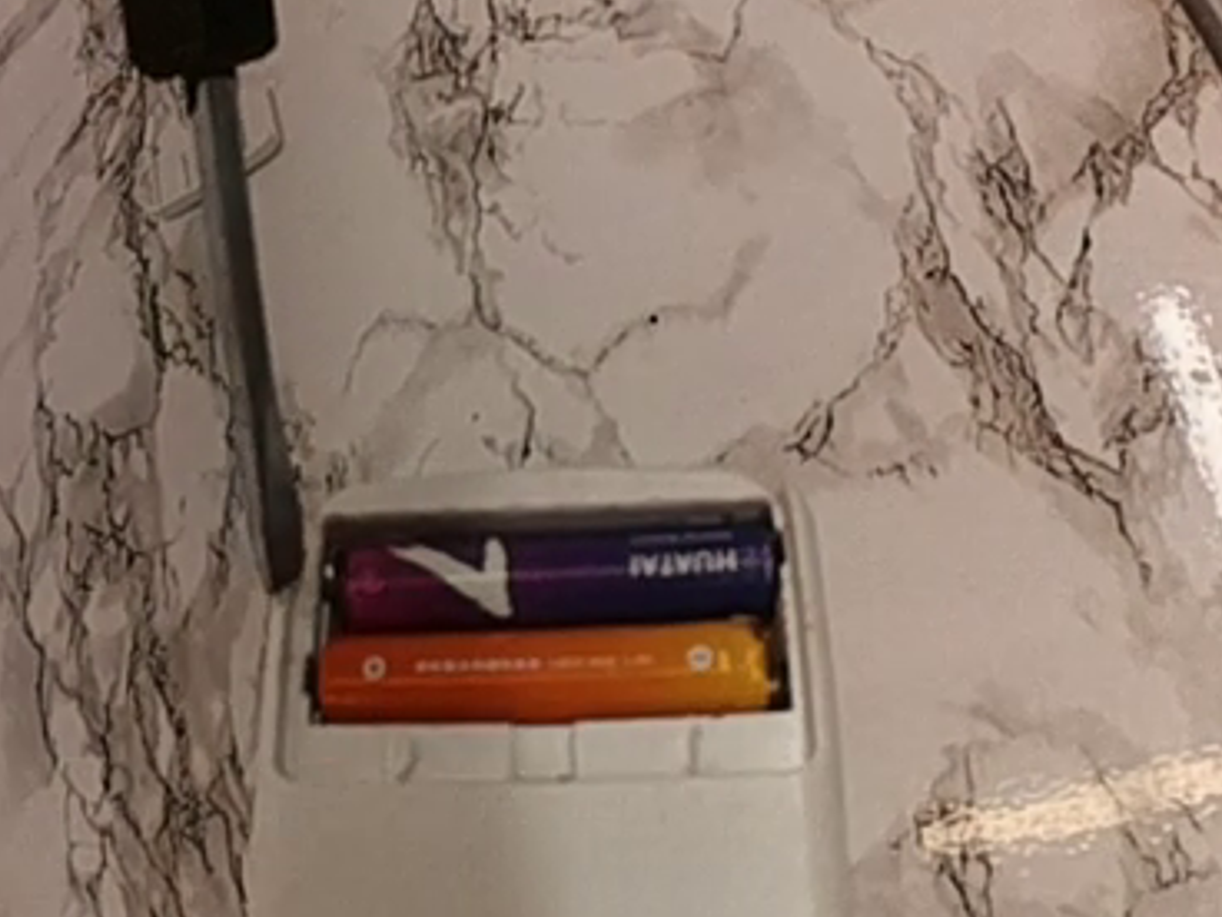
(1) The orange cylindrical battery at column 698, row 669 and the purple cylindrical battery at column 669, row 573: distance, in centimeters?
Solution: 1.0 centimeters
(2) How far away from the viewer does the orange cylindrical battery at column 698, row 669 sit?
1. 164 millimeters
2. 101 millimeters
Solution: 2
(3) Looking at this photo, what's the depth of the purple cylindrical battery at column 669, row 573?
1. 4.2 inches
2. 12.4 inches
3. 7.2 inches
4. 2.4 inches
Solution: 1
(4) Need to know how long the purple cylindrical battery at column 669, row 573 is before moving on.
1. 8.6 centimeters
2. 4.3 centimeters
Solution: 2
